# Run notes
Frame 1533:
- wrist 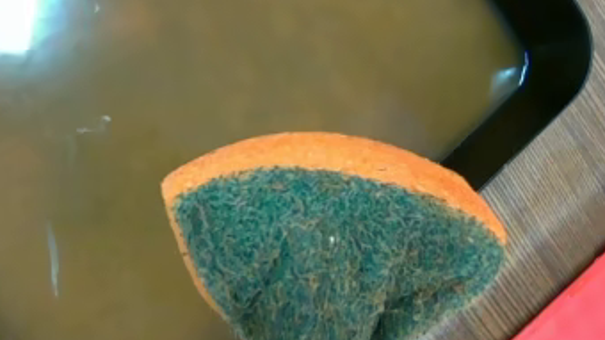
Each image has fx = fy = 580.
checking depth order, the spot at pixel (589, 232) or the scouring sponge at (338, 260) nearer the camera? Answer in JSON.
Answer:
{"answer": "scouring sponge at (338, 260)"}
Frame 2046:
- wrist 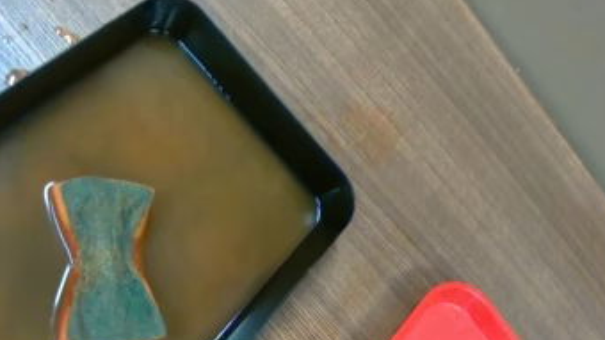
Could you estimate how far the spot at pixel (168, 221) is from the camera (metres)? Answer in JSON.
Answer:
{"answer_m": 0.35}
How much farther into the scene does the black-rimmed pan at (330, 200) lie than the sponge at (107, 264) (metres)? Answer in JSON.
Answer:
{"answer_m": 0.09}
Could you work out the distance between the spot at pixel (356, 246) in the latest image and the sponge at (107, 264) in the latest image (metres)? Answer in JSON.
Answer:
{"answer_m": 0.19}
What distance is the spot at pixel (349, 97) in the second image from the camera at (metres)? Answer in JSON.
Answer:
{"answer_m": 0.46}
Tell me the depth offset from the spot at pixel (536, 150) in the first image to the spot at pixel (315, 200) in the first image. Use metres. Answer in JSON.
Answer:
{"answer_m": -0.20}
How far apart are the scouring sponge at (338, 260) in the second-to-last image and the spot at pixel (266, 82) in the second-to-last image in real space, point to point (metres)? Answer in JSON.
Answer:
{"answer_m": 0.16}
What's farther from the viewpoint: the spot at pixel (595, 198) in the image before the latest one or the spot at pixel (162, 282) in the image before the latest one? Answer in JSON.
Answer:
{"answer": "spot at pixel (595, 198) in the image before the latest one"}
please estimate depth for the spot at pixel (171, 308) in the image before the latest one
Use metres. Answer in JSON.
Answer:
{"answer_m": 0.23}
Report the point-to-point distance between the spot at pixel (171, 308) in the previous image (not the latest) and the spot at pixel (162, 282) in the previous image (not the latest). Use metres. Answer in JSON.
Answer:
{"answer_m": 0.01}
